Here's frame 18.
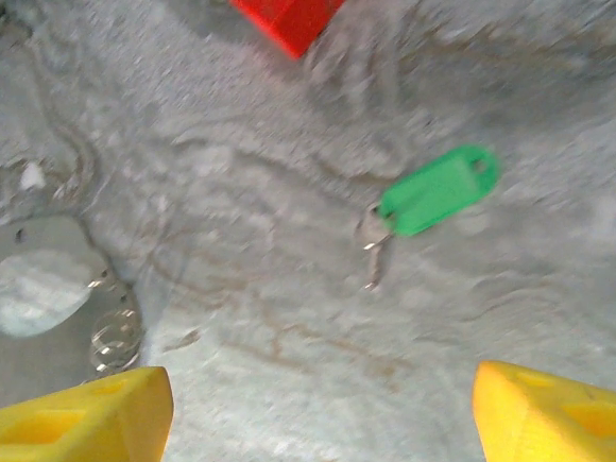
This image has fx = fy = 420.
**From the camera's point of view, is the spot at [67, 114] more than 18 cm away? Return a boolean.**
True

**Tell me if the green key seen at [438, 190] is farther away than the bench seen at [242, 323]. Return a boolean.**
False

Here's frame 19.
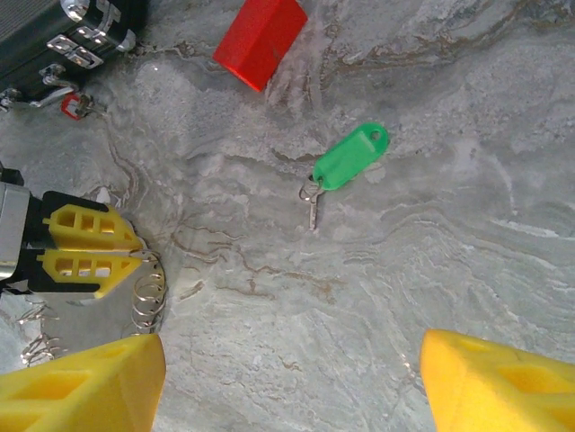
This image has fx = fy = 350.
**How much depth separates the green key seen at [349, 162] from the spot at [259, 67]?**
3.4 cm.

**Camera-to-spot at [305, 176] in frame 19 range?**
21.8 cm.

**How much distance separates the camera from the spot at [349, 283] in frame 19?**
19.1 cm.

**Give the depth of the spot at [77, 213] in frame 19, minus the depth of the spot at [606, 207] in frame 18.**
8.1 cm.

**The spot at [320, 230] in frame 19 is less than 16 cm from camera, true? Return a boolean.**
False

